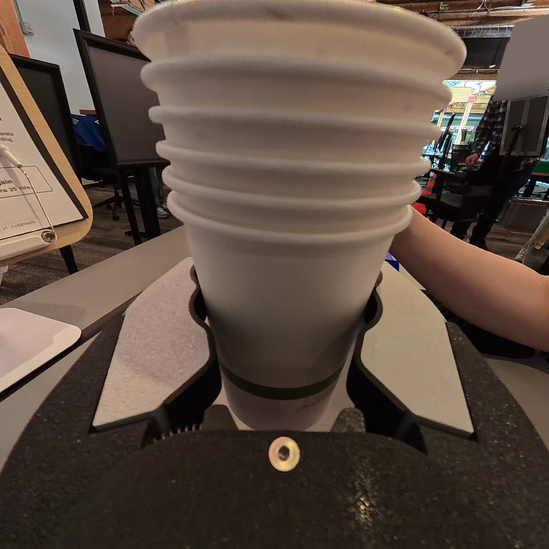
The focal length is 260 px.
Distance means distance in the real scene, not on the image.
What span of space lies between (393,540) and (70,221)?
37.5cm

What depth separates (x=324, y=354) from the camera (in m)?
0.095

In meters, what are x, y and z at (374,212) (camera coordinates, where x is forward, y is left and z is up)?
(0.063, -0.025, 0.015)

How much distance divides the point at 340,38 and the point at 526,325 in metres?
0.408

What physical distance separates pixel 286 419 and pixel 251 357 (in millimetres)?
42

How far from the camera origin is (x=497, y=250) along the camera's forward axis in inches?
104.01

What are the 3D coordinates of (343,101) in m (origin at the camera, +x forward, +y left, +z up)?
(0.049, -0.014, 0.034)

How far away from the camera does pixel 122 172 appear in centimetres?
178.8

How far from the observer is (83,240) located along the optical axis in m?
2.539

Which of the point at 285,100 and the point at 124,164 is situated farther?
the point at 124,164

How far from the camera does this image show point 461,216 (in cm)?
205.6

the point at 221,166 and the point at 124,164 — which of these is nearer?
the point at 221,166

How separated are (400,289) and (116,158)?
904 millimetres

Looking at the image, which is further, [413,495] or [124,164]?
[124,164]

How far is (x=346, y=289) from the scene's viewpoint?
0.256 feet

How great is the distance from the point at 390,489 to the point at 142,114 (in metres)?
1.005

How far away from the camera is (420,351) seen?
0.243 feet

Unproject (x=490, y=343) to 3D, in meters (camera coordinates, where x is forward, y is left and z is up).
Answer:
(0.329, -0.290, -0.091)

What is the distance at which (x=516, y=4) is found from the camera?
13.094ft

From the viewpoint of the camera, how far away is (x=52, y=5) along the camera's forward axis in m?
3.811
